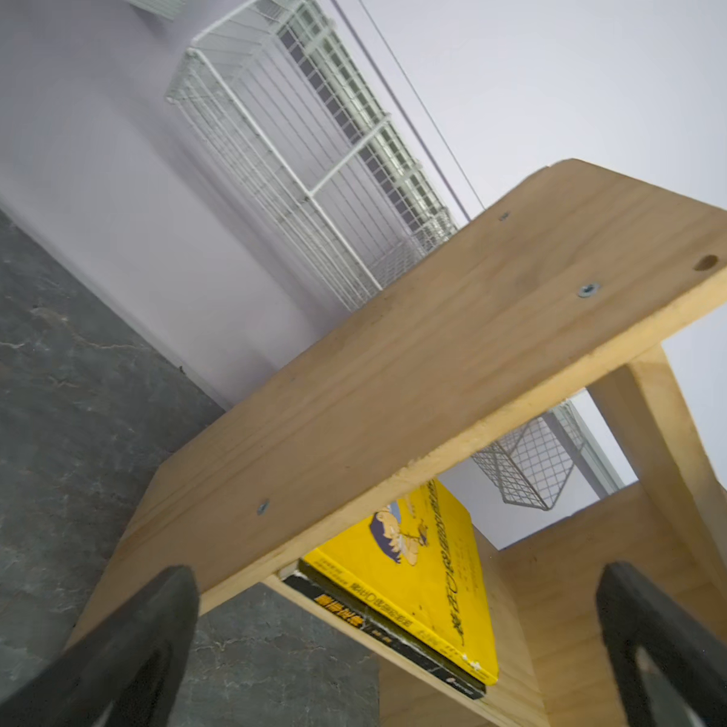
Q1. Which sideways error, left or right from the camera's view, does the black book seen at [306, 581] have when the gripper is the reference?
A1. Left.

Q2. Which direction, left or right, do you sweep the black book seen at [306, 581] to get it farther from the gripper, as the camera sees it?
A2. Left.

